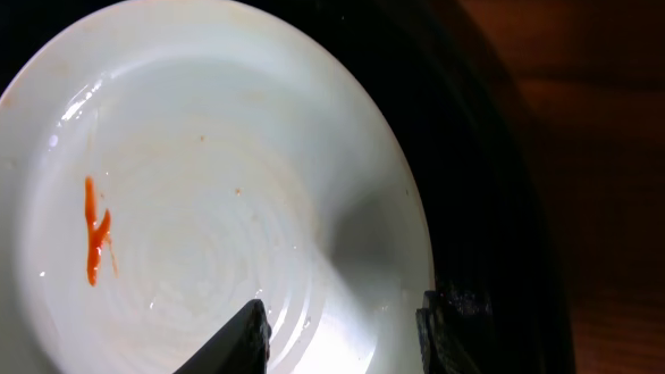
(1) Depth estimate for the spot at [98, 206], please. Answer in centimetres. Return JSON.
Solution: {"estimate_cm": 15.7}
(2) Which of the two, the spot at [308, 219] or the spot at [419, 249], is further from the camera? Return JSON.
Solution: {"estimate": "spot at [308, 219]"}
(3) What's the depth to the spot at [571, 116]? Answer in centimetres. Return JSON.
Solution: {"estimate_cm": 10.8}
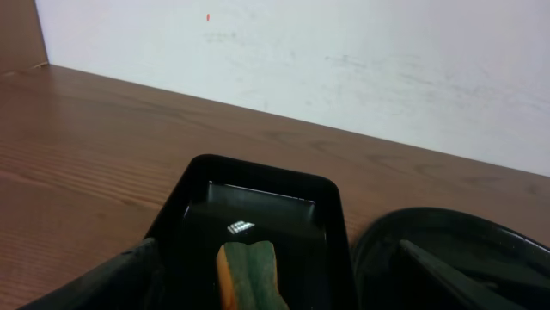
(4) Depth estimate for the spot at [443, 245], please. Answer in centimetres. Return JSON.
Solution: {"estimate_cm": 35.5}
(5) Which of the two, the spot at [221, 104] or the spot at [143, 124], is further from the camera? Return JSON.
Solution: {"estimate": "spot at [221, 104]"}
(6) What's the depth to the spot at [89, 79]? Answer in centimetres. Return JSON.
Solution: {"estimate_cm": 58.2}
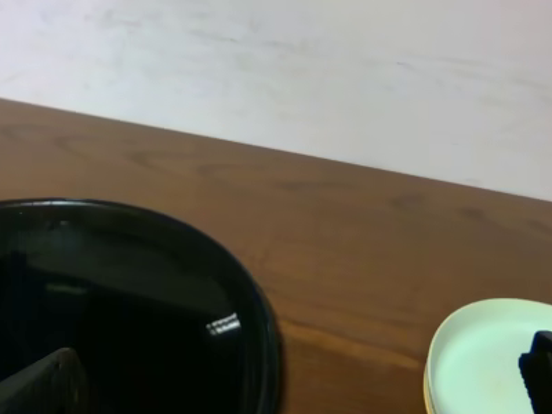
(7) Depth estimate for the spot at [469, 3], please. Answer in centimetres. Return JSON.
Solution: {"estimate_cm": 50.1}
(8) Which of the two, the spot at [456, 200] or the spot at [483, 341], is further from the camera? Return JSON.
Solution: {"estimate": "spot at [456, 200]"}
(9) What's the depth to the spot at [464, 409]? Answer in centimetres. Return JSON.
Solution: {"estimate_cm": 27.8}
